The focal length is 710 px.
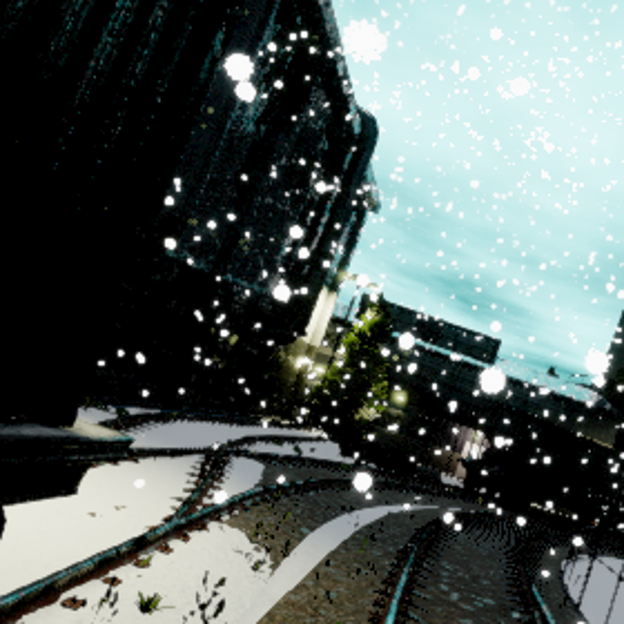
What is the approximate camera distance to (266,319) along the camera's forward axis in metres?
36.4

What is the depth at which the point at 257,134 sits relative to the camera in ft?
90.5

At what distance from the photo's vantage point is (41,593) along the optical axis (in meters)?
5.38

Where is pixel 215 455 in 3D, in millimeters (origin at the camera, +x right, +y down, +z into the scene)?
(-1904, 3104, 15749)

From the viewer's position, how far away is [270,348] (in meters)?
37.2

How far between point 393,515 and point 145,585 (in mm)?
11460

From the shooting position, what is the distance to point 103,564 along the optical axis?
644 centimetres

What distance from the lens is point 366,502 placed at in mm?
17899

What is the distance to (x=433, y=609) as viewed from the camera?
8.63 metres

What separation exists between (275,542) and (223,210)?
18.4m

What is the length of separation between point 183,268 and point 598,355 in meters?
22.3

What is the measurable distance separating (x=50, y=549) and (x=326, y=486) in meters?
11.0

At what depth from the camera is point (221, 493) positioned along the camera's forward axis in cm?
749

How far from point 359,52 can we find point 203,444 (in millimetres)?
16090

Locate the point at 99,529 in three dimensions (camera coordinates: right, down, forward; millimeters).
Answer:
(-2101, 2280, 7903)

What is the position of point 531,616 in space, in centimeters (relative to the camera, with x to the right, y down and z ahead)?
(323, 452, 986)

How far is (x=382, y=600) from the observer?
8022 mm
